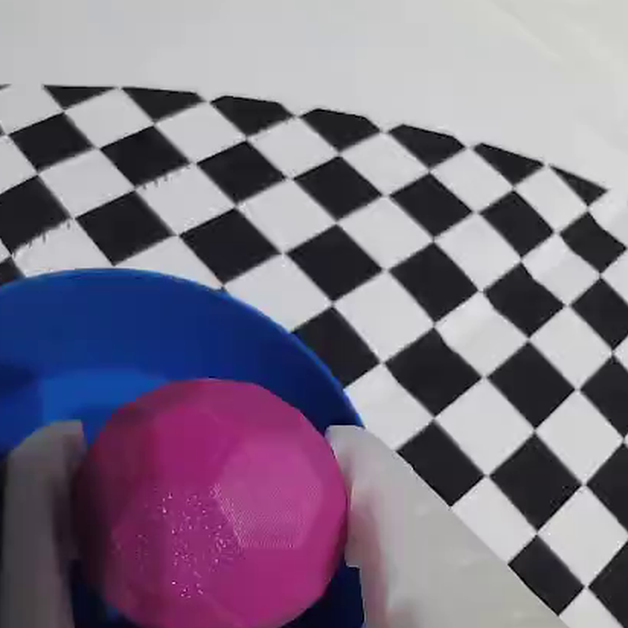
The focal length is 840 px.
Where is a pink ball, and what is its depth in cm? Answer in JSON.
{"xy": [209, 494], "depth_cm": 10.0}
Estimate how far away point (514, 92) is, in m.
0.279
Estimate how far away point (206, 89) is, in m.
0.258
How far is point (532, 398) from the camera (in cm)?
20.8
